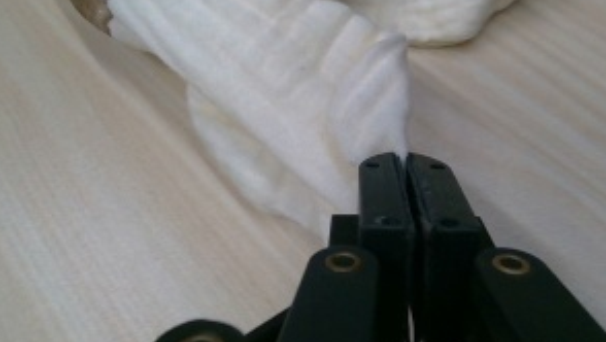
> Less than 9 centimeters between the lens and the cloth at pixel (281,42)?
No.
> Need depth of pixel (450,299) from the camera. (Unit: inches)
2.8 inches.
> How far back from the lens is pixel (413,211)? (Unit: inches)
3.4 inches.
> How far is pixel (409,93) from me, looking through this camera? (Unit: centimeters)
11.5 centimeters.
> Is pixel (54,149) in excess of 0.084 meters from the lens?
Yes.
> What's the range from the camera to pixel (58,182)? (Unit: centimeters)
15.8 centimeters.
